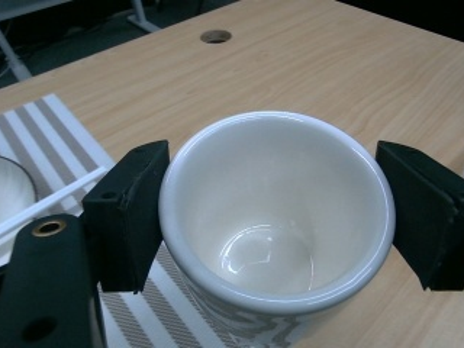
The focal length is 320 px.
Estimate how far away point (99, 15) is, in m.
2.12
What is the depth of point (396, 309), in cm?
21.5
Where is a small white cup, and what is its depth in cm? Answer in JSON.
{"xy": [276, 200], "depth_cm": 13.2}
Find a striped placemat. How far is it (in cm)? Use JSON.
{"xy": [35, 134], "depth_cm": 34.6}
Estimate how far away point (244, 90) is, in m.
0.39
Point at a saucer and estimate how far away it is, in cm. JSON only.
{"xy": [5, 196], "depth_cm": 27.5}
